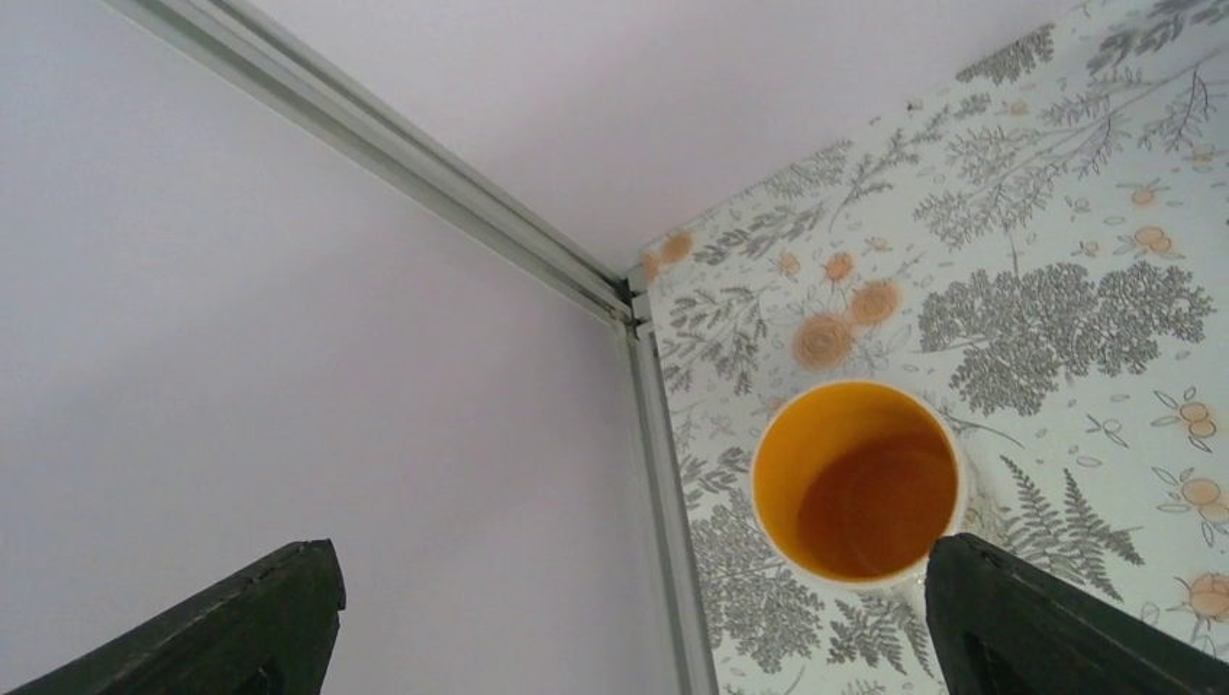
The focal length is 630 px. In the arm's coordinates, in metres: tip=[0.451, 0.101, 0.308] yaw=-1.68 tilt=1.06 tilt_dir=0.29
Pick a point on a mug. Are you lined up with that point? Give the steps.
Mug: at (868, 488)
Where the gripper would land if lowered straight down: (975, 648)
Gap right in the image ~ -0.031 m
Gap up in the image ~ 0.080 m
Image right, in the arm's axes = (cos(yaw), sin(yaw)) = (cos(-1.68), sin(-1.68)) = (-0.109, -0.994)
Image up, in the arm's axes = (-sin(yaw), cos(yaw)) = (0.994, -0.109)
Move = gap right * image right + gap up * image up = -0.031 * (-0.109, -0.994) + 0.080 * (0.994, -0.109) = (0.083, 0.022) m
Goal = tip + move = (0.451, 0.101) + (0.083, 0.022) = (0.534, 0.123) m
Distance to move = sqrt(0.083**2 + 0.022**2) = 0.086 m
Lined up (within 0.02 m)? 0.086 >= 0.02, so no
